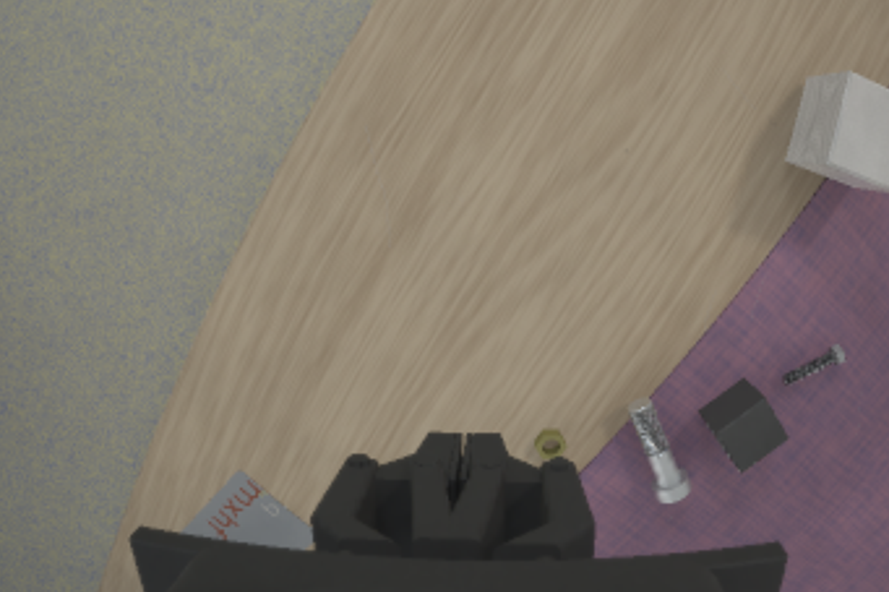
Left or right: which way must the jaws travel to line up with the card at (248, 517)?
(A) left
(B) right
A
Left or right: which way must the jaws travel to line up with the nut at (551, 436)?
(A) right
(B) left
A
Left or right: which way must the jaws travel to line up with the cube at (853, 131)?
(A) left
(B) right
B
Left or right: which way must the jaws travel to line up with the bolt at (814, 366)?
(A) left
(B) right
B
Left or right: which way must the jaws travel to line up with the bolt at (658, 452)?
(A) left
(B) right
B
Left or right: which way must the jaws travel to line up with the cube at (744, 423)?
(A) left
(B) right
B
